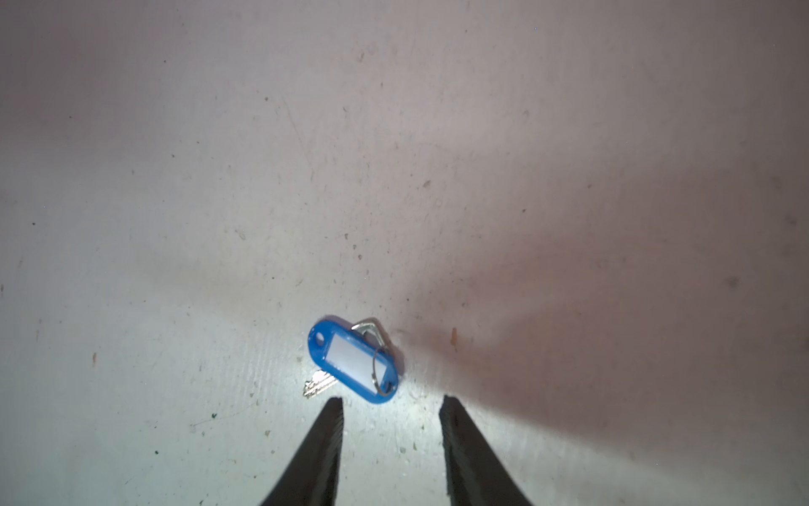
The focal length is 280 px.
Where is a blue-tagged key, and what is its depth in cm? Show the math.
Pixel: (355, 362)
Endpoints: (311, 356), (394, 363)
Size in the image = sqrt((394 - 311)^2 + (363 - 356)^2) = 83 px
True size: about 4.1 cm
Depth = focal length * true size / size in the image = 280 * 4.1 / 83 = 13.8 cm
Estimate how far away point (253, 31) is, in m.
0.147
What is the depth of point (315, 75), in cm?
13.6
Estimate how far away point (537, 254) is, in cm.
10.9
